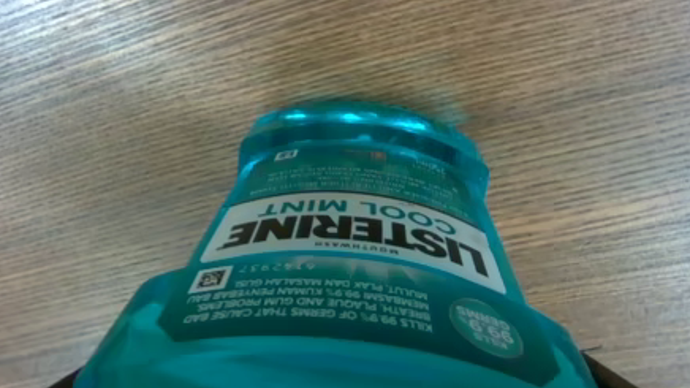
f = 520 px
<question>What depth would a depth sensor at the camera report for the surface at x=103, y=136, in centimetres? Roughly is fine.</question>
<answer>about 19 cm</answer>
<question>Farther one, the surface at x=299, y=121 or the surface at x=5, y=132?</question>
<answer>the surface at x=5, y=132</answer>
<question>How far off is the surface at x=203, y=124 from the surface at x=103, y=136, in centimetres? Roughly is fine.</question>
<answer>about 4 cm</answer>
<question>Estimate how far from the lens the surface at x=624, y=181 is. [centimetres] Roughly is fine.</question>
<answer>about 18 cm</answer>
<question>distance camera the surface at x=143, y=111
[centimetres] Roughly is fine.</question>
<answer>about 18 cm</answer>
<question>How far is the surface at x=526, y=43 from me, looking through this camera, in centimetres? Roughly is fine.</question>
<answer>about 17 cm</answer>
